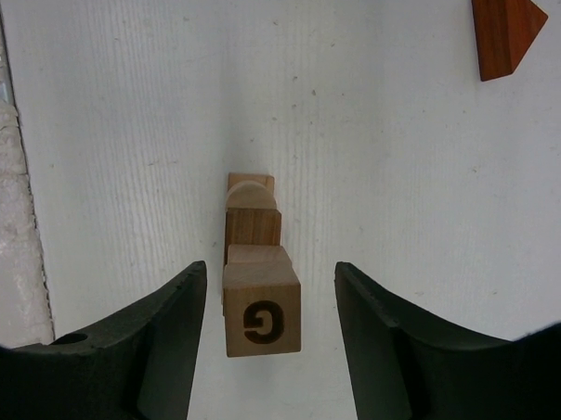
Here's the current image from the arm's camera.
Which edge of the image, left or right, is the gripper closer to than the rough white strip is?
right
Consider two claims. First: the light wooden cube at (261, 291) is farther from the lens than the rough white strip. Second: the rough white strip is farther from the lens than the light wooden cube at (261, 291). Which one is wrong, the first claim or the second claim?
the first claim
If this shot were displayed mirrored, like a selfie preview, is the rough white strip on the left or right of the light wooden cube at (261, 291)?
right
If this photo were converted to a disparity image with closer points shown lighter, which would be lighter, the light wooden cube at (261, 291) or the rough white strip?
the light wooden cube
